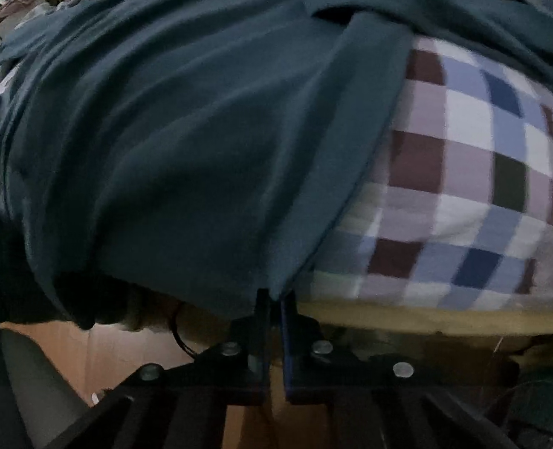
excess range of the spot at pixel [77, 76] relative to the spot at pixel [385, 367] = 63 millimeters.
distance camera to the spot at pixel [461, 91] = 97 millimeters.
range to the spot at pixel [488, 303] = 116 millimeters.
